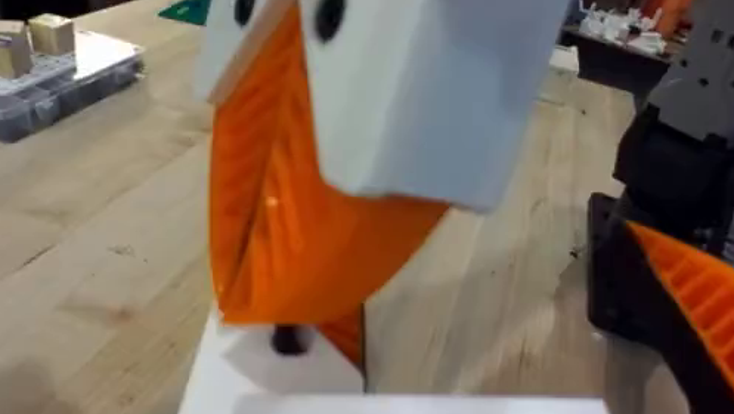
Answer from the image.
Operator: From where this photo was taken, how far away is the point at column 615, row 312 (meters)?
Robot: 0.409 m
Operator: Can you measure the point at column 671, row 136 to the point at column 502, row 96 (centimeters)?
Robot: 35.5 cm
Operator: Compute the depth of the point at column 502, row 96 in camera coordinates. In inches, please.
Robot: 3.9 in
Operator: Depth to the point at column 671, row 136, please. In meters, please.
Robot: 0.394 m
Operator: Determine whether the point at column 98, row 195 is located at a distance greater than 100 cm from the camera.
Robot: no
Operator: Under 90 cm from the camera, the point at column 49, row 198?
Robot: yes
